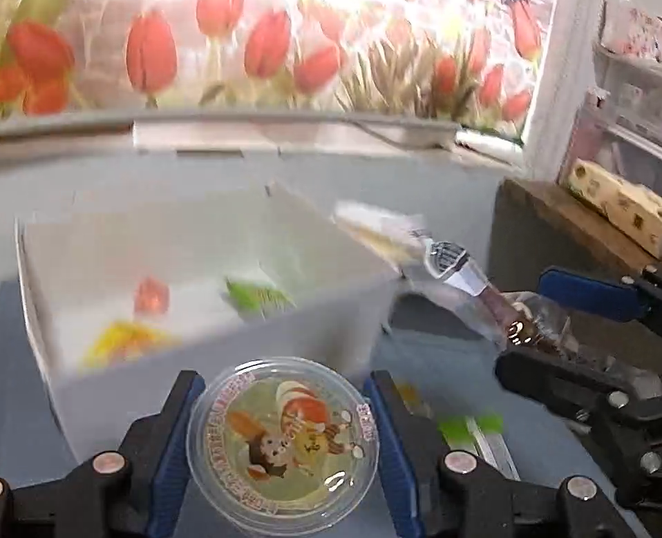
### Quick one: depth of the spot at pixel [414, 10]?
Approximately 21.2 inches.

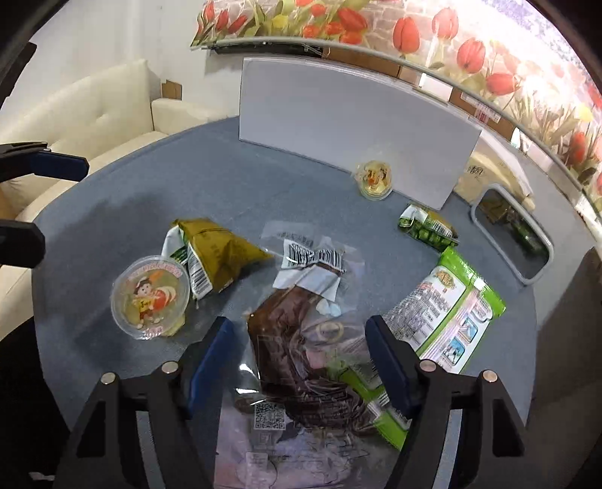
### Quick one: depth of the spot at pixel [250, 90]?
Approximately 8.9 inches.

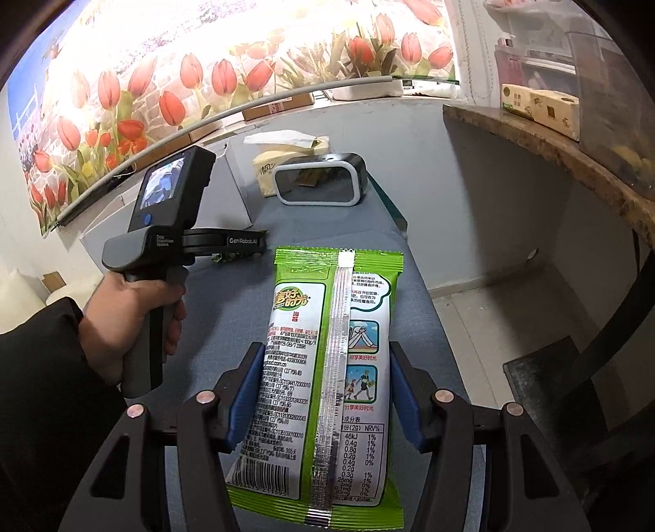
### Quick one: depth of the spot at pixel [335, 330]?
Approximately 4.4 inches.

